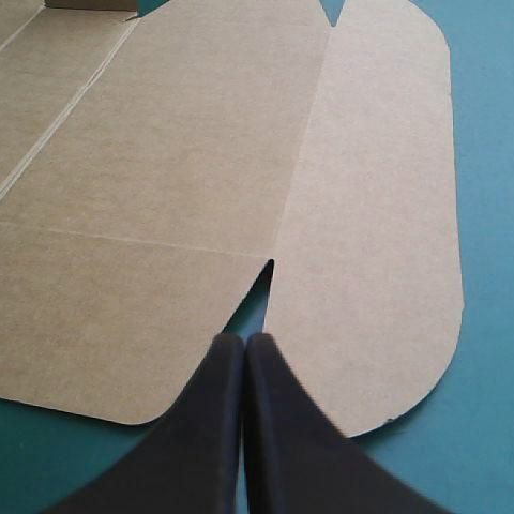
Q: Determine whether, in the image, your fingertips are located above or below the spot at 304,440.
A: above
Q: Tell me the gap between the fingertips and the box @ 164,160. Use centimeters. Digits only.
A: 25
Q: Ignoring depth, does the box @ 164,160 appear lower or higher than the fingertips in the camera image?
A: higher
